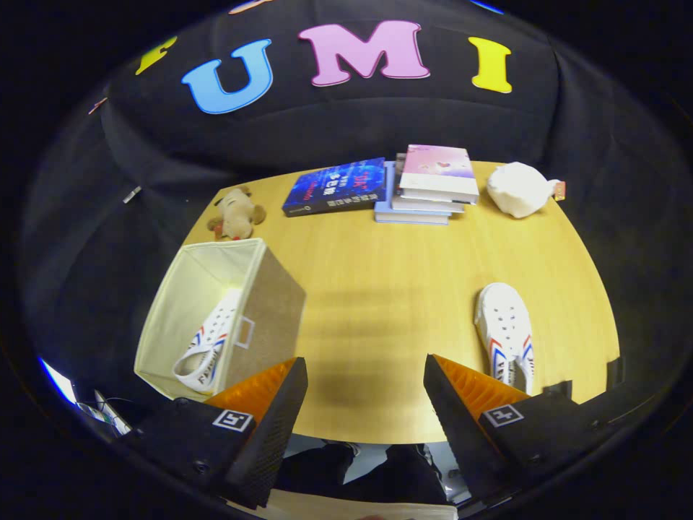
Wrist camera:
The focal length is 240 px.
Operator: Quick one: depth of the small brown plush toy seen at <236, 214>?
Robot: Roughly 58.9 centimetres
Operator: In terms of distance to the camera, which is greater: the dark blue book seen at <334, 186> or the storage box seen at <273, 303>?
Robot: The dark blue book
Operator: How far is pixel <477, 145> from me, looking through this camera?
Robot: Roughly 67.6 centimetres
